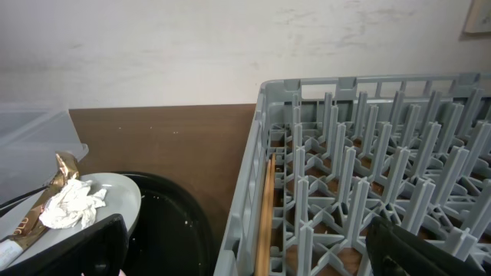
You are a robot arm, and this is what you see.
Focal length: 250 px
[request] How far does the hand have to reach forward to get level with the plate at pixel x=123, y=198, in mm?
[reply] 206 mm.
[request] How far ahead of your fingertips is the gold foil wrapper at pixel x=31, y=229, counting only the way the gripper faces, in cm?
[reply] 15.4 cm.
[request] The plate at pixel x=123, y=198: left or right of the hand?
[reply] Left.
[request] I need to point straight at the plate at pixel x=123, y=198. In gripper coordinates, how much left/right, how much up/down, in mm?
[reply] 168 mm to the left, 149 mm down.
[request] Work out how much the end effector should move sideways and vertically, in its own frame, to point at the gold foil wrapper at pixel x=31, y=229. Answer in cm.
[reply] 26.0 cm to the left, 15.7 cm down.
